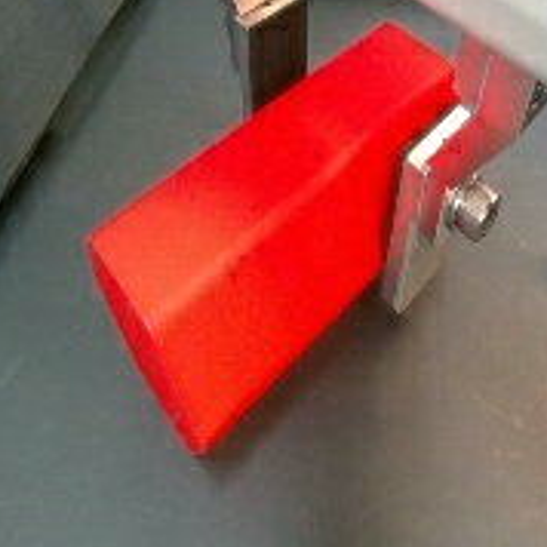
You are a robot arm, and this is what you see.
Please report the distance between the lens and the spot at [287, 13]. No need to be exact. ~6 in
Depth order question: does the spot at [437, 59] come after the spot at [99, 182] going away from the camera? no
So how far away from us is the spot at [302, 47] in this picture? No need to be exact. ~6 in
The spot at [311, 35] vs the spot at [542, 235]: is the first one nearer the camera? no
Estimate the camera's range to the spot at [75, 278]. No need to be exact. ~6 in
How far do you reckon the spot at [99, 182] is from the spot at [302, 47]? No need to be exact. ~3 in
